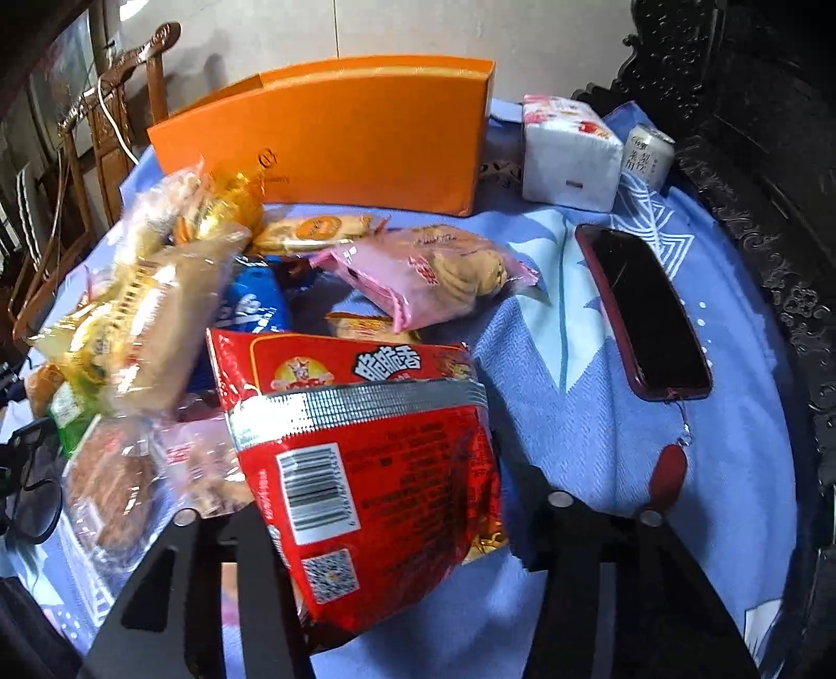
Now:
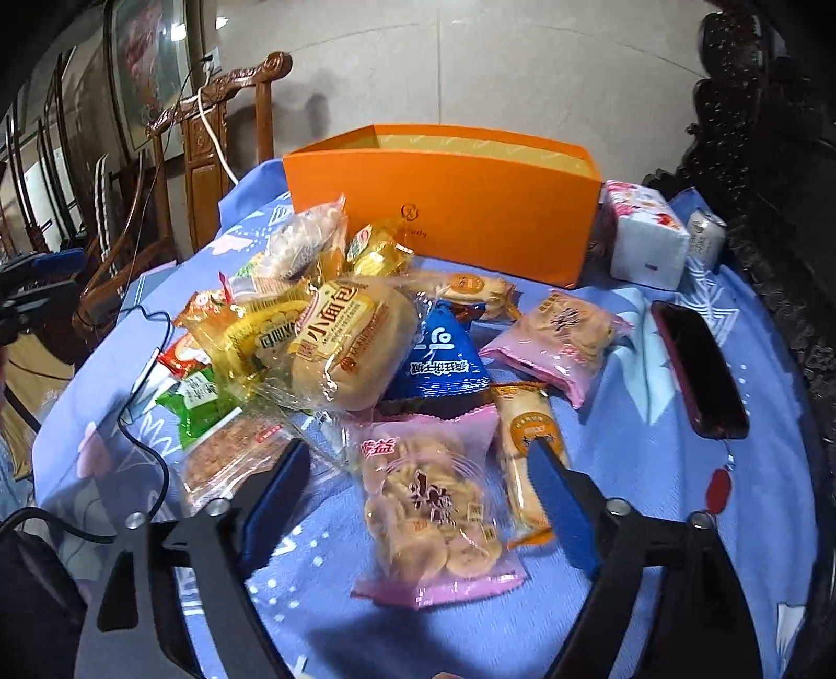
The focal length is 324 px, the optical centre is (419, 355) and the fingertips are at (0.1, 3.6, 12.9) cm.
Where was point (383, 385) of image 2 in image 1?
[178, 378]
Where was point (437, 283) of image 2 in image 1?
[286, 234]
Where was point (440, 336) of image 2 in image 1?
[248, 305]
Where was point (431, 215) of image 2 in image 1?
[293, 157]
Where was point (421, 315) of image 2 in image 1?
[232, 283]
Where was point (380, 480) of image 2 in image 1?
[181, 493]
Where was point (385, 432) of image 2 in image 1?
[188, 434]
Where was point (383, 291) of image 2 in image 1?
[170, 268]
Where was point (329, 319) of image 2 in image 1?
[123, 312]
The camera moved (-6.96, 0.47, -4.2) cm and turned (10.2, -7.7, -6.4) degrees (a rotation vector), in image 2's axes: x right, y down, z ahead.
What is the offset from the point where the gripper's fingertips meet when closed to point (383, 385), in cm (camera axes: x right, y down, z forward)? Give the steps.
Match in image 1: (178, 378)
Lens distortion: too large to triangulate
Estimated depth ≈ 15.6 cm
Right of the camera = (x − centre x) × depth ÷ focal length = (383 − 419) × 15.6 ÷ 324 = -1.7 cm
Down from the camera = (y − centre y) × depth ÷ focal length = (385 − 355) × 15.6 ÷ 324 = 1.4 cm
From the fingertips = (right, down, depth) − fingertips = (-1.7, 1.4, 15.6) − (0.1, 3.6, 12.9) = (-1.8, -2.2, 2.7) cm
If I closed now, would that point be between the fingertips? no
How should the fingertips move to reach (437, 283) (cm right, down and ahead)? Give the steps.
Match in image 1: (286, 234)
Lens distortion: too large to triangulate
Estimated depth ≈ 26.5 cm
Right of the camera = (x − centre x) × depth ÷ focal length = (437 − 419) × 26.5 ÷ 324 = 1.5 cm
Down from the camera = (y − centre y) × depth ÷ focal length = (283 − 355) × 26.5 ÷ 324 = -5.9 cm
From the fingertips = (right, down, depth) − fingertips = (1.5, -5.9, 26.5) − (0.1, 3.6, 12.9) = (1.4, -9.5, 13.6) cm
If I closed now, would that point be between the fingertips? no
